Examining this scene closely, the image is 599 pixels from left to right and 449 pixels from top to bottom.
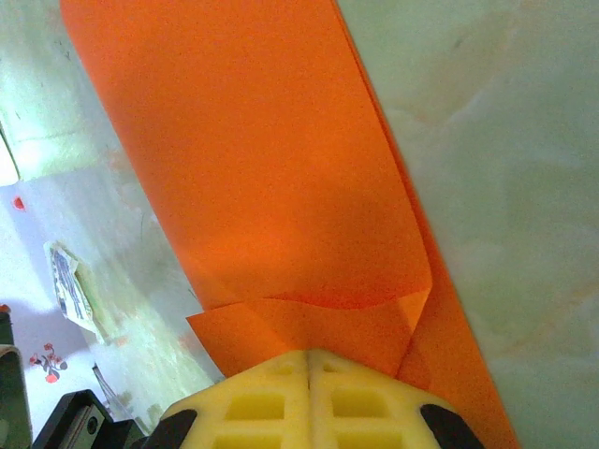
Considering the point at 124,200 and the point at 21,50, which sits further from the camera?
the point at 21,50

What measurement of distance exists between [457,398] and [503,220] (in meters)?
0.036

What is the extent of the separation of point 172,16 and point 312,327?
82mm

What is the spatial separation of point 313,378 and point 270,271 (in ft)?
0.101

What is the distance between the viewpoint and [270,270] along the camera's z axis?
3.74 inches

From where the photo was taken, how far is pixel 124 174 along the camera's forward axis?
0.500 feet

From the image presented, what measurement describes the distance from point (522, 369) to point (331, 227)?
0.039 metres

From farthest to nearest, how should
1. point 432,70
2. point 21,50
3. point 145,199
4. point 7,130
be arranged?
point 7,130 → point 21,50 → point 145,199 → point 432,70

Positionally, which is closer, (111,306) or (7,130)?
(111,306)

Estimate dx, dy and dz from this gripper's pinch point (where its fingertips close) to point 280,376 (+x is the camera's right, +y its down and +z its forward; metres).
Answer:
(-0.006, -0.005, -0.017)

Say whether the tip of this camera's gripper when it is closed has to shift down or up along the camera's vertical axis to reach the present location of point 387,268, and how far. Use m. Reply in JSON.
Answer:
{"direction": "up", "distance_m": 0.029}

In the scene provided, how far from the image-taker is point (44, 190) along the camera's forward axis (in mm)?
328

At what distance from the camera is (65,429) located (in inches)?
5.09

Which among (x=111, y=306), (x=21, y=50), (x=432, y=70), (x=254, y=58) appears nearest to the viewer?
(x=432, y=70)

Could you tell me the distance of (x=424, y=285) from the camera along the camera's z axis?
6.1 centimetres

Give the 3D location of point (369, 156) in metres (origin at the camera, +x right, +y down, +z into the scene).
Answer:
(0.011, -0.011, 0.060)

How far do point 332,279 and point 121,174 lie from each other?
118 mm

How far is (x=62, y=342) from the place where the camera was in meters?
0.637

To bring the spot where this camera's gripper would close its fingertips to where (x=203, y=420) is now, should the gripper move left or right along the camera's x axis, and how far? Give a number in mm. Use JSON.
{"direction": "left", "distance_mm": 18}

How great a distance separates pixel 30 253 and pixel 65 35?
0.602 meters

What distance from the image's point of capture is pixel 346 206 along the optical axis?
68 millimetres

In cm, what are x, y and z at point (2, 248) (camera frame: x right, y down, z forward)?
(-48.7, 3.8, 58.5)

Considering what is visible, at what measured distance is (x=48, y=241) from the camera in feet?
1.382

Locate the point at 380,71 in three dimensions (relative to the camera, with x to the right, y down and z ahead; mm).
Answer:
(11, -23, 53)

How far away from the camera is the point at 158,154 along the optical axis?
0.394 feet

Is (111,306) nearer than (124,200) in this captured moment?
No

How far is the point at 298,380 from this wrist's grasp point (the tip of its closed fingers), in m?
0.020
